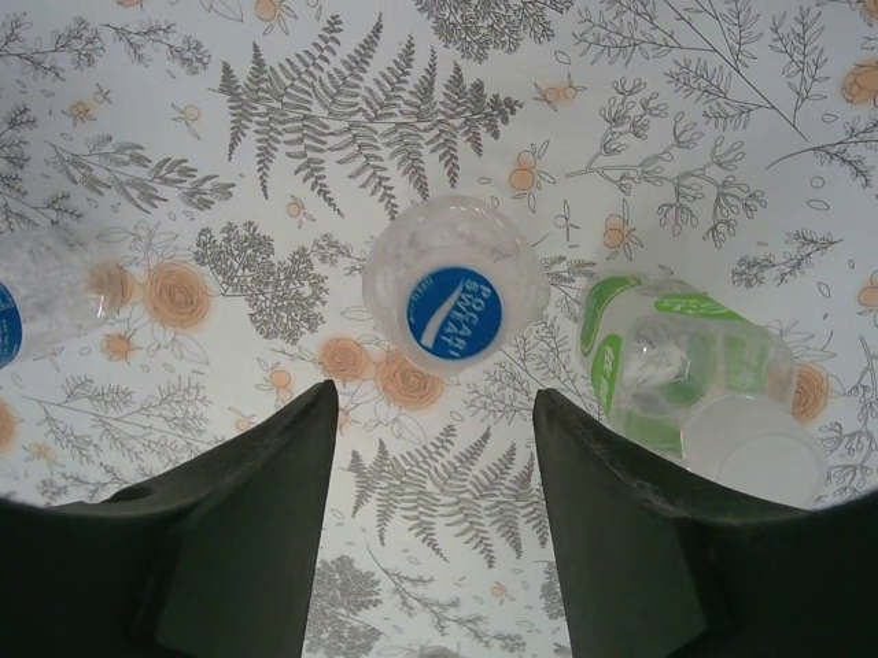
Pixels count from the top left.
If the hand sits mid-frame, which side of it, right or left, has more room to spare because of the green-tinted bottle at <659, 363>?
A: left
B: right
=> A
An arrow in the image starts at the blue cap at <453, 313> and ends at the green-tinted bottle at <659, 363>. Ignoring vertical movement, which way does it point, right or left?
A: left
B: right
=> B
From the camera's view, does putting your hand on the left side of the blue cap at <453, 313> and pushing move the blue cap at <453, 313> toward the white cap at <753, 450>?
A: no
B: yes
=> B
